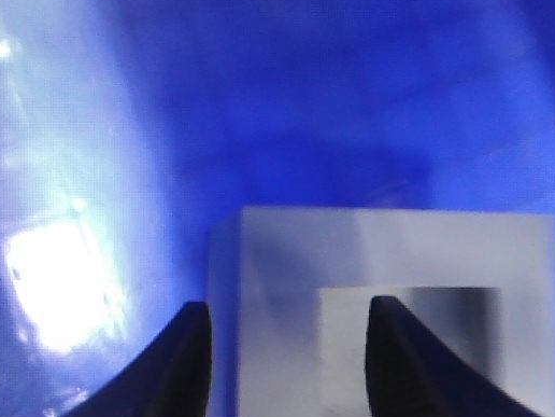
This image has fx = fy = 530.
quick q: pixel (38, 230) under 13 inches from the cam?
Yep.

Distance of pixel (518, 16) relative to pixel (34, 99)? Round it.
8 inches.

Camera-to-pixel (34, 99) range? Round it.
7 inches.

Could you estimate how far pixel (254, 155) is from the camera? Round it.
8 inches.

What's the depth of pixel (518, 16) in this frame? Round it.
9 inches.

So how far away from us is pixel (289, 89) in this picture? Round it.
8 inches.

Where along the depth axis is pixel (71, 19), counting from the camera? Round it.
8 inches.

